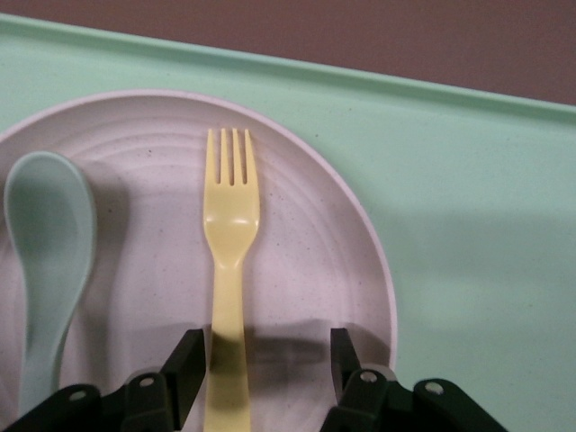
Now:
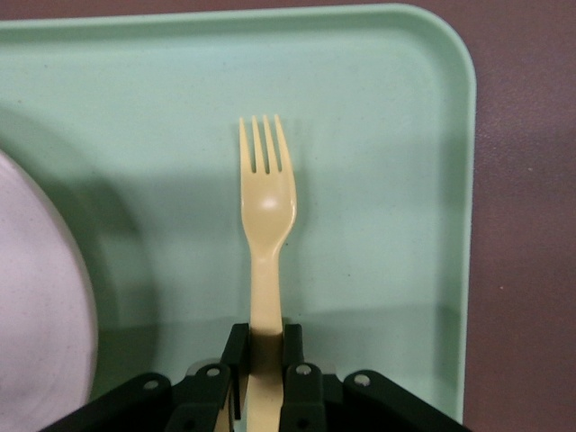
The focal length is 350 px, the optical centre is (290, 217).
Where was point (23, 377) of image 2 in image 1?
[264, 402]
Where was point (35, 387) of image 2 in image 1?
[274, 414]
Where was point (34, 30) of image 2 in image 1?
[362, 80]
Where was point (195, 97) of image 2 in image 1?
[480, 163]
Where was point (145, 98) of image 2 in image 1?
[436, 155]
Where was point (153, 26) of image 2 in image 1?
[468, 99]
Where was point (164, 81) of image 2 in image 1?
[456, 144]
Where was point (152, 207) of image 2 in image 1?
[423, 252]
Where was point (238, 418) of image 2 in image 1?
on the gripper
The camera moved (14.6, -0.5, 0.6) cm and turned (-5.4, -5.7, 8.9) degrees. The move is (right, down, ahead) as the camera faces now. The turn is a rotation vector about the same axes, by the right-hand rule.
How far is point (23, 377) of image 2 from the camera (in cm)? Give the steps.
Same point in image 1: (264, 402)
Lens distortion: small
Corrected for the turn = (264, 402) rotated by (5.4, 5.7, -8.9) degrees = (324, 361)
Shift in x = 324 - 23 = 301 px
Pixels from centre = 324 - 290 = 34 px
Depth = (focal length * move right - pixels from centre * move ahead) / shift = (350 * 14.6 - 34 * 0.6) / 301 = (5110 - 20.4) / 301 = 5089.6 / 301 = 16.9 cm
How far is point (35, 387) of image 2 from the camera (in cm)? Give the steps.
Same point in image 1: (274, 414)
Lens distortion: small
Corrected for the turn = (274, 414) rotated by (5.4, 5.7, -8.9) degrees = (336, 371)
Shift in x = 336 - 35 = 301 px
Pixels from centre = 336 - 290 = 46 px
Depth = (focal length * move right - pixels from centre * move ahead) / shift = (350 * 14.6 - 46 * 0.6) / 301 = (5110 - 27.6) / 301 = 5082.4 / 301 = 16.9 cm
